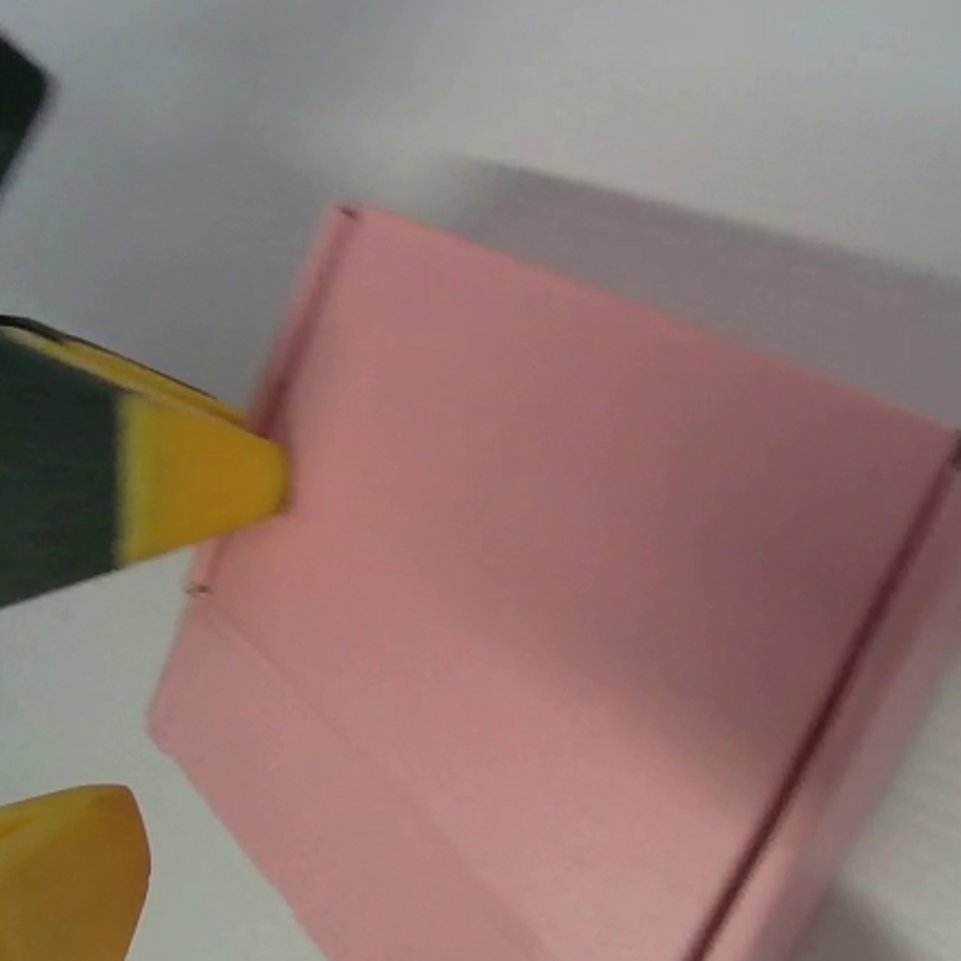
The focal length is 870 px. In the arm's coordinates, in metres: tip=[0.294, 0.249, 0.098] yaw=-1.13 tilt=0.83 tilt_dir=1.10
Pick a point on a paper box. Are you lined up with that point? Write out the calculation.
Paper box: at (595, 671)
Going straight down, the gripper lands at: (746, 769)
Gap right in the picture ≈ -0.026 m
Gap up in the picture ≈ 0.015 m
Picture right, in the arm's axes = (cos(yaw), sin(yaw)) = (cos(-1.13), sin(-1.13)) = (0.427, -0.904)
Picture up, in the arm's axes = (-sin(yaw), cos(yaw)) = (0.904, 0.427)
Move = gap right * picture right + gap up * picture up = -0.026 * (0.427, -0.904) + 0.015 * (0.904, 0.427) = (0.002, 0.030) m
Target = tip + move = (0.294, 0.249) + (0.002, 0.030) = (0.296, 0.279) m
Length of the move = sqrt(0.002^2 + 0.030^2) = 0.030 m
Lined up (within 0.02 m)? 0.030 >= 0.02, so no
